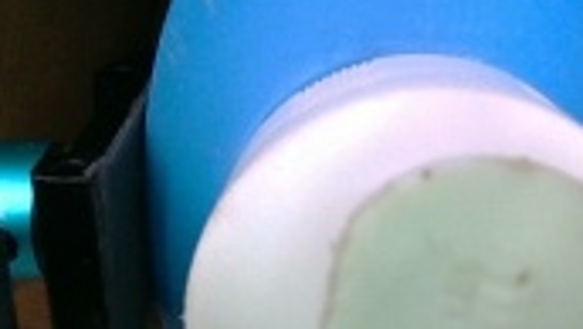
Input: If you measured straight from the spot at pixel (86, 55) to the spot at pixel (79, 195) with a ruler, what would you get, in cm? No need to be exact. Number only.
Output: 11
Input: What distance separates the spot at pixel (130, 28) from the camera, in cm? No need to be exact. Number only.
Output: 21
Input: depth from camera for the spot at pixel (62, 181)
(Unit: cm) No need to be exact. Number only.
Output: 8
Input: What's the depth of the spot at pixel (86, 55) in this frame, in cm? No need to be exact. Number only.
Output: 17
